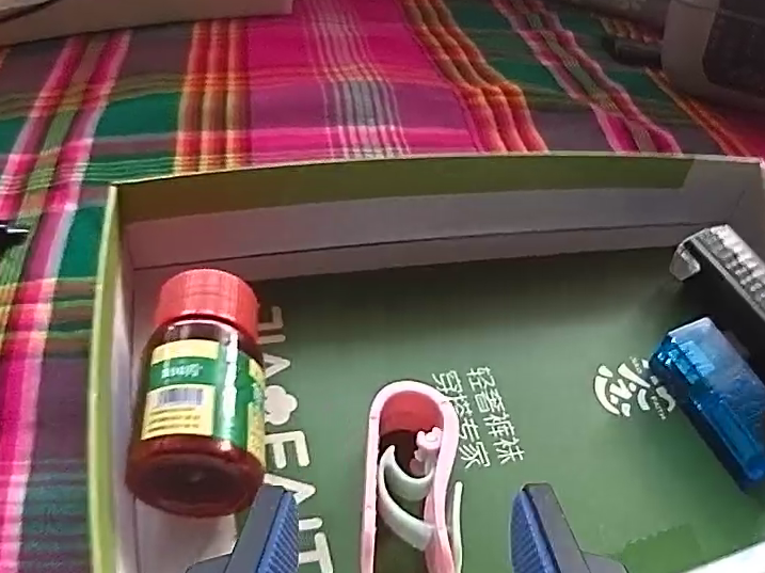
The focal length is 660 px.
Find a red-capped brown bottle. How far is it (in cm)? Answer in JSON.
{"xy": [200, 399], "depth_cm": 13.5}
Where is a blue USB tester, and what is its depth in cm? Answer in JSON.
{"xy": [711, 399], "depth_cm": 17.9}
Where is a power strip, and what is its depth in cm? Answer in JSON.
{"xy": [104, 3], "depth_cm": 31.0}
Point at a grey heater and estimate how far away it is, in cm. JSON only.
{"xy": [764, 3], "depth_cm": 29.5}
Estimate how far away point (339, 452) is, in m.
0.167
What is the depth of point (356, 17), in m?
0.355
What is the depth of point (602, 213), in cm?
23.1
